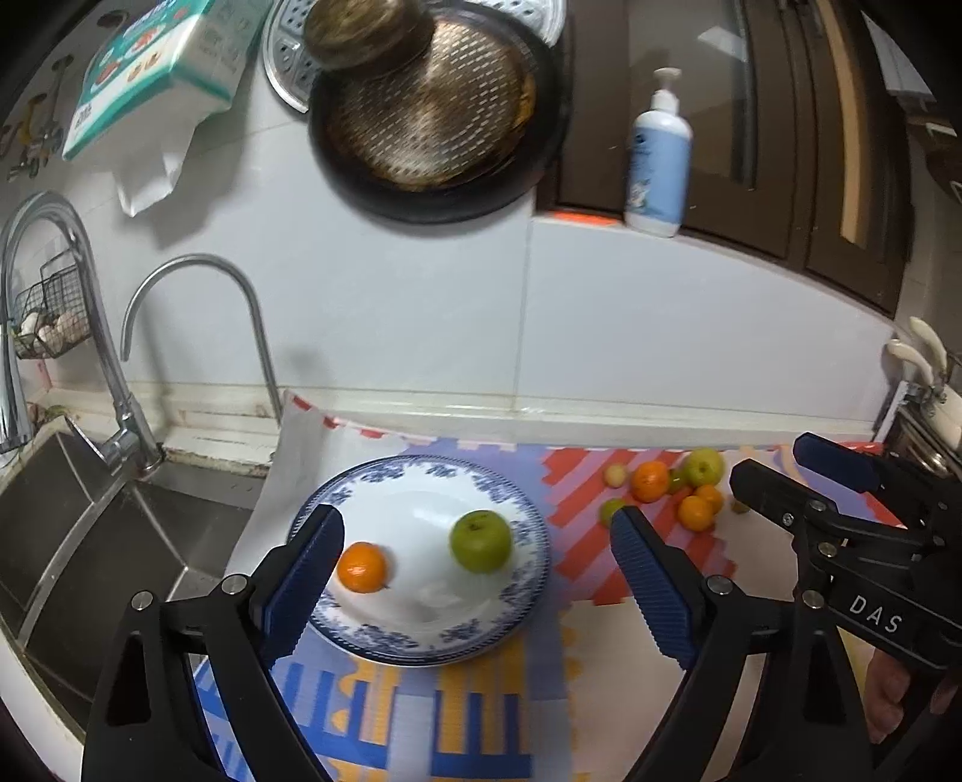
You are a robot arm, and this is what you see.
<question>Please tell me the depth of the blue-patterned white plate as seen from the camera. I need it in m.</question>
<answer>0.238 metres</answer>
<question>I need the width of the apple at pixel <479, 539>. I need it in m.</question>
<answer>0.046 metres</answer>
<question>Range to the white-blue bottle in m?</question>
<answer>0.243 metres</answer>
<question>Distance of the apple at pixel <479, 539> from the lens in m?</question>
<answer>0.253 metres</answer>
